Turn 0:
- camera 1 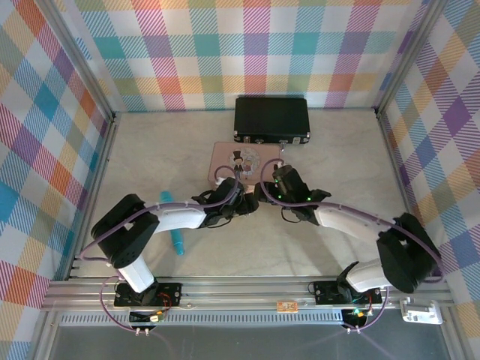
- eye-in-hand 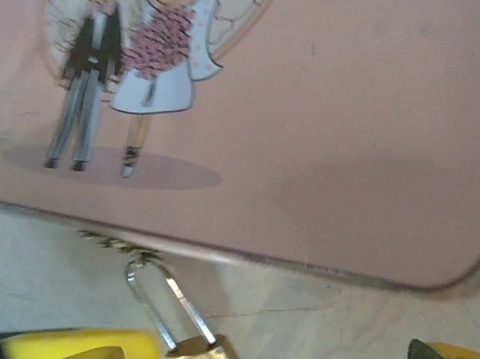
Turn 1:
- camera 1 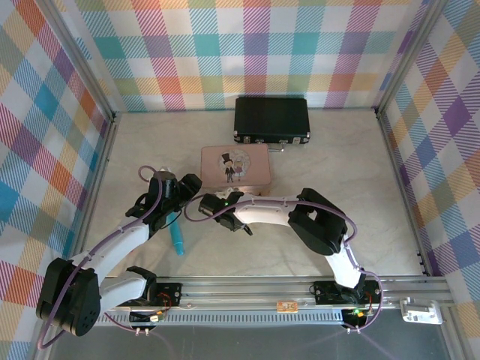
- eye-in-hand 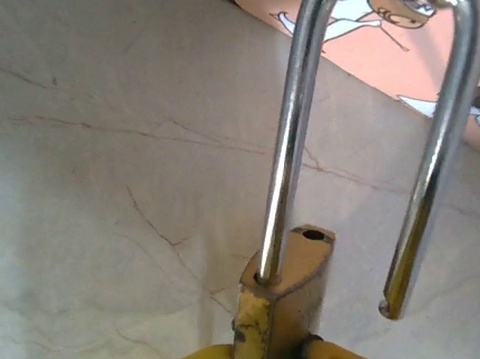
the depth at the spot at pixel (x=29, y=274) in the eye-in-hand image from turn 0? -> 279 millimeters
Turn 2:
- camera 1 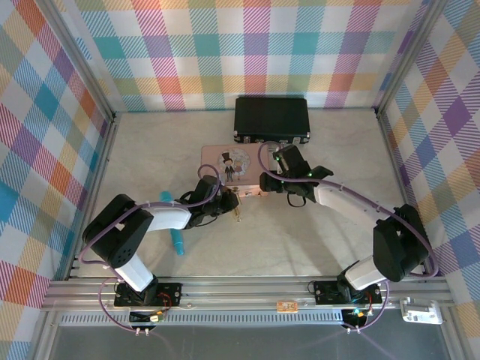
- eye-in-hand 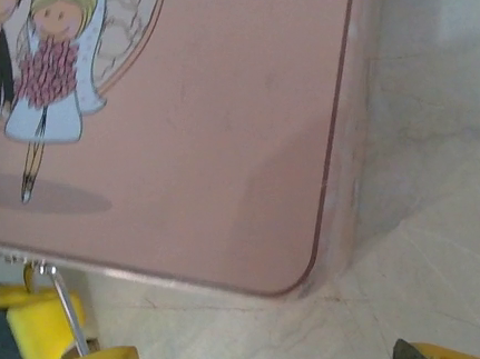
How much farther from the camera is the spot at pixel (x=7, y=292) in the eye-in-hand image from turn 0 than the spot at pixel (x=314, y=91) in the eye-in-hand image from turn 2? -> 155 millimeters
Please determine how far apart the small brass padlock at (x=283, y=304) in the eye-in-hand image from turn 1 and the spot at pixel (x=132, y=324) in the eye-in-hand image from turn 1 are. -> 37 millimeters
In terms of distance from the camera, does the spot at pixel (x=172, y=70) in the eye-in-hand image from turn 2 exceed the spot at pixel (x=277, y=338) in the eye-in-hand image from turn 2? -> no
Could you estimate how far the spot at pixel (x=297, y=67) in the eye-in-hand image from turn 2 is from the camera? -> 133 millimeters
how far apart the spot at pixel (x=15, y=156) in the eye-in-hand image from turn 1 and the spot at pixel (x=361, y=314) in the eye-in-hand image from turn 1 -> 89 millimeters
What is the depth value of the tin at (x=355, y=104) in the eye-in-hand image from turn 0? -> 112 millimeters
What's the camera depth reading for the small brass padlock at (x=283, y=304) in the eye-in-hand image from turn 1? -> 74 millimeters
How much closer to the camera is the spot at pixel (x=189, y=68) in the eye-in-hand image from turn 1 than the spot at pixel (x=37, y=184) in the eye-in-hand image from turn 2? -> 64 millimeters
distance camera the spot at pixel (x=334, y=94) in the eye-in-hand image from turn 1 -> 107 millimeters
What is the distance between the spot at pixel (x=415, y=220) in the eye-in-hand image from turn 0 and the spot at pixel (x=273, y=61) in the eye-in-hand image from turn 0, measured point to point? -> 61 millimeters
